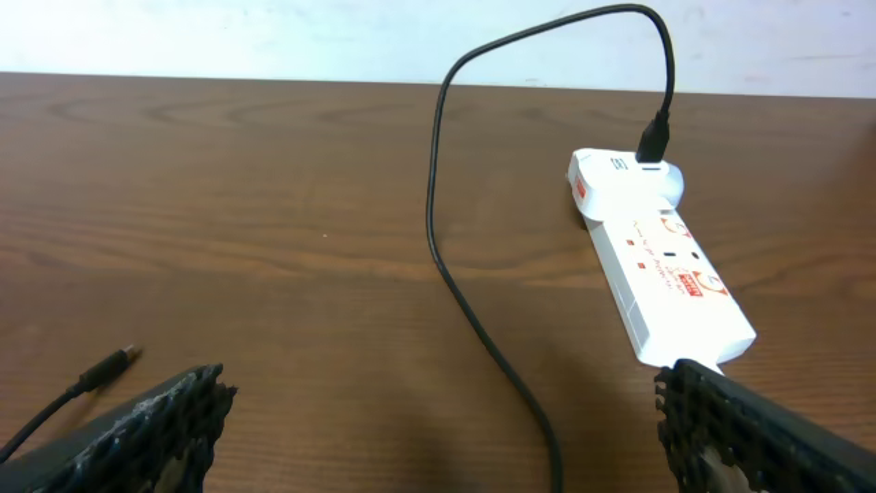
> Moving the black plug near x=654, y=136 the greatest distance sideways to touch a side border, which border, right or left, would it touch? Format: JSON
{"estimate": "left"}
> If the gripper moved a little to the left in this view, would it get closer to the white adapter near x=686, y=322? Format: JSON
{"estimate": "no"}
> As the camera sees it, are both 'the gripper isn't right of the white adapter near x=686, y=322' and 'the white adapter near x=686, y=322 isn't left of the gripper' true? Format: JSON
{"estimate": "yes"}
